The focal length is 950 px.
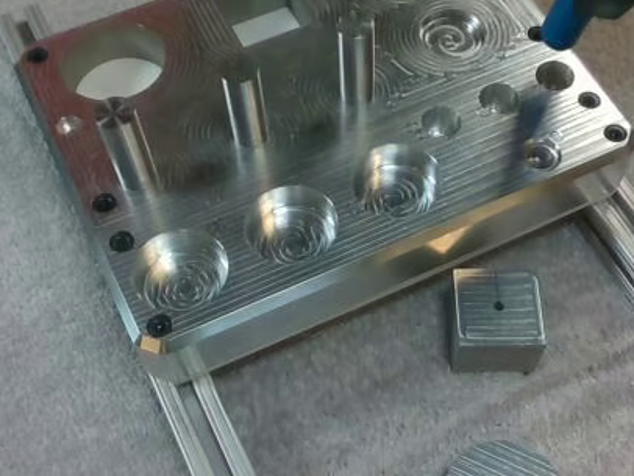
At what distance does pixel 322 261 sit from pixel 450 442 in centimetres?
10.0

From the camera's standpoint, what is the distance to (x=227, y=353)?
412 mm

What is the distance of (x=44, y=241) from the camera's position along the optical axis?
1.590 feet

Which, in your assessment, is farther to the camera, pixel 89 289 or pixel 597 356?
pixel 89 289

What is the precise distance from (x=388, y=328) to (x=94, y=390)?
0.139m

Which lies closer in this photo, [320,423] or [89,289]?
[320,423]

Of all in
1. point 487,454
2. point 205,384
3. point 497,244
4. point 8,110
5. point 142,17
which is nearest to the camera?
point 487,454

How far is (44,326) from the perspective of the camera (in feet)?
1.502

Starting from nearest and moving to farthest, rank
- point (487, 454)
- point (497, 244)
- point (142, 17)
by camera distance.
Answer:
point (487, 454) < point (497, 244) < point (142, 17)

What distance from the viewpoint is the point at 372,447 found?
0.418m

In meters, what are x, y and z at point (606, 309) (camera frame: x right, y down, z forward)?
(0.139, 0.034, 0.450)

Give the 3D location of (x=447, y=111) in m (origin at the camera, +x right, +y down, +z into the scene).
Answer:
(0.061, -0.059, 0.445)

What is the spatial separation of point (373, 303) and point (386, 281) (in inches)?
1.34

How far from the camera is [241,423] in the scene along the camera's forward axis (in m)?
0.427

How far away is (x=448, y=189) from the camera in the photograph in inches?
16.63

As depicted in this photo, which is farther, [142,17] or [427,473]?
[142,17]

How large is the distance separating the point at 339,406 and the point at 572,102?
178 mm

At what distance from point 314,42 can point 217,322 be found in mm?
155

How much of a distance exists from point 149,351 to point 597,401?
0.201 m

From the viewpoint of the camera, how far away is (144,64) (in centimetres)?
49.0

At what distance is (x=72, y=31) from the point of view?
0.482 metres

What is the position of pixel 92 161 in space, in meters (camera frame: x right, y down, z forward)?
(-0.100, -0.034, 0.437)

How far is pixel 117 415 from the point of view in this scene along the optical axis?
1.417 feet
